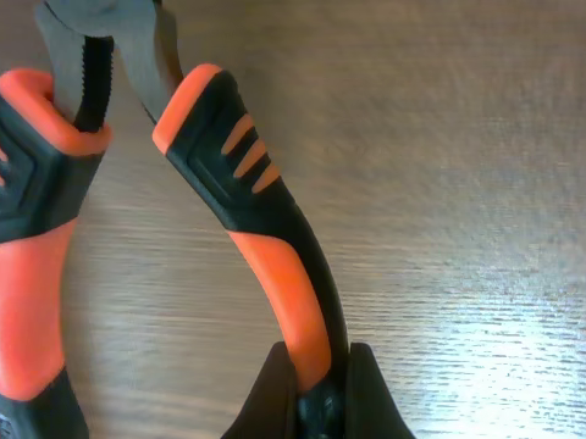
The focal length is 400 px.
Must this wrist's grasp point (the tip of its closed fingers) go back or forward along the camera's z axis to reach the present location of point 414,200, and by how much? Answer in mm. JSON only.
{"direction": "forward", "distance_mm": 43}

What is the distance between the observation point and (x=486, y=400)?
15.4 centimetres

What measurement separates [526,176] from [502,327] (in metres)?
0.058

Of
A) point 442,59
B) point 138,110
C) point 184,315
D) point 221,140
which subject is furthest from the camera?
point 184,315

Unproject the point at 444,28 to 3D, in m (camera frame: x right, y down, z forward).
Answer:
(0.048, -0.060, 0.121)

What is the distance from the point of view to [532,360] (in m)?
0.146

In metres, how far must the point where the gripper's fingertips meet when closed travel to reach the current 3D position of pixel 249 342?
0.075

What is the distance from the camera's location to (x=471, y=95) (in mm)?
125

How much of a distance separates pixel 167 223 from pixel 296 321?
0.322 feet

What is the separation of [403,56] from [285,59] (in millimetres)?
39

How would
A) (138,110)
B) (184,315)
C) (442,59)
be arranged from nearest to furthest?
(442,59) < (138,110) < (184,315)

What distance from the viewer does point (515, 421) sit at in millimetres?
155

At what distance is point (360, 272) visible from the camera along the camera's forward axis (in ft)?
0.485

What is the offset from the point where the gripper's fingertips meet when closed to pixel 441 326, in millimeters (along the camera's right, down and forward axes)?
(51, 7, 54)

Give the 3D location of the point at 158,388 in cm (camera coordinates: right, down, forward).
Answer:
(-5.9, 7.5, 17.9)

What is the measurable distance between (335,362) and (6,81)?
7.5cm

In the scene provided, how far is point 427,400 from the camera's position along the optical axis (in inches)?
6.24

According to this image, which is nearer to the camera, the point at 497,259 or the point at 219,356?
the point at 497,259

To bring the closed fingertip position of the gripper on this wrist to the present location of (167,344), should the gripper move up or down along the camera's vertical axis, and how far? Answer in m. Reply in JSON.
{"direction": "down", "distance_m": 0.018}

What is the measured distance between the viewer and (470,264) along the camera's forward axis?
5.51 inches

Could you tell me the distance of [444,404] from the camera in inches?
6.21

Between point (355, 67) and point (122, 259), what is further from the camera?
point (122, 259)

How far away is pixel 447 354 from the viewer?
15.1cm

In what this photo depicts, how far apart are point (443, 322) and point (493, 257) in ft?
0.102

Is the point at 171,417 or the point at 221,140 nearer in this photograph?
the point at 221,140

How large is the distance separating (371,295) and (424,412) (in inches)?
2.27

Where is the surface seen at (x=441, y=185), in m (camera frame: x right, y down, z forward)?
(0.052, -0.012, 0.134)
